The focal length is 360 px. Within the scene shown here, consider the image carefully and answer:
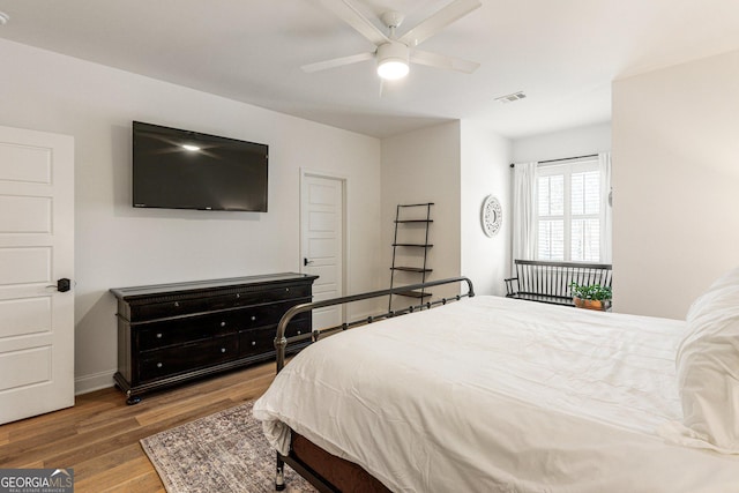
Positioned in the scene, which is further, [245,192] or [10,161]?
[245,192]

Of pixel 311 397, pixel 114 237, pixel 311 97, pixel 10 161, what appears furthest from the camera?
pixel 311 97

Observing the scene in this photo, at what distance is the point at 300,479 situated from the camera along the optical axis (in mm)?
1911

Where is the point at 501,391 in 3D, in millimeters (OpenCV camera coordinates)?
(424, 467, 1168)

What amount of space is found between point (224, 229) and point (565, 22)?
3396mm

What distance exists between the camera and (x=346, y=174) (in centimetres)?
497

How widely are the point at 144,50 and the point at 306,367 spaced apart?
277 cm

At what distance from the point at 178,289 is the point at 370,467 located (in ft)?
7.97

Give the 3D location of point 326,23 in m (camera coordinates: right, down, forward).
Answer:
(-0.29, -1.51, 2.46)

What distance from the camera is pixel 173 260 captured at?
3441 millimetres

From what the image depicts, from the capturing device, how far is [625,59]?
2939 millimetres

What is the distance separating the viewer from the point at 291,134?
14.3 feet

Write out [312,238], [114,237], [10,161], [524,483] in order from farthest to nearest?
[312,238]
[114,237]
[10,161]
[524,483]

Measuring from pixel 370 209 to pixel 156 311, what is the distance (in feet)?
10.3

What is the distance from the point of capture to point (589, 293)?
13.9 feet

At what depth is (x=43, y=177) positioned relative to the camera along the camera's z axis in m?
2.61

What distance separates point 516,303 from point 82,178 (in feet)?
11.6

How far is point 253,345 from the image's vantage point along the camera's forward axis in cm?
345

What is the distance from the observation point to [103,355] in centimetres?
309

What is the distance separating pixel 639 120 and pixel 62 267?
4.85 m

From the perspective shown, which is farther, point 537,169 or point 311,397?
point 537,169

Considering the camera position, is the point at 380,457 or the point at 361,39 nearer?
the point at 380,457

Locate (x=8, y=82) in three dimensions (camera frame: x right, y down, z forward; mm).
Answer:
(-2646, -1202, 2670)
